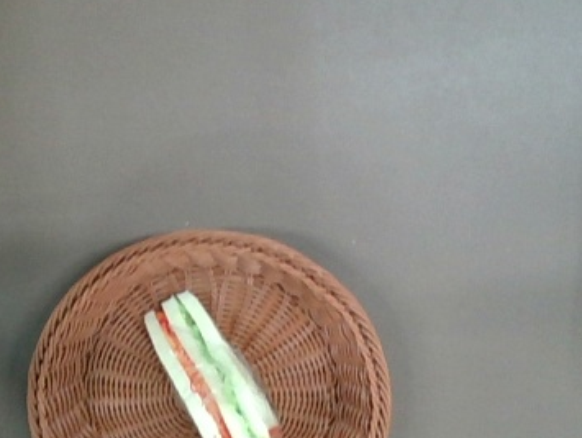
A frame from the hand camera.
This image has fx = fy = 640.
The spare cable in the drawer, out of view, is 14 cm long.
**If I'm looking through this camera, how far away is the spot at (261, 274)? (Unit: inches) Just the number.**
20.9

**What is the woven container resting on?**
A plain grey surface

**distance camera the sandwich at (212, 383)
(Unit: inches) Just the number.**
18.2

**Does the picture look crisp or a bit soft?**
A bit soft

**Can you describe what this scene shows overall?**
A round, reddish-brown woven basket sits on a plain grey surface, cut off by the bottom edge of the photo. Inside it is what looks like a sandwich with pale bread and red and green filling. The rest of the surface is empty.

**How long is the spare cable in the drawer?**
14 cm

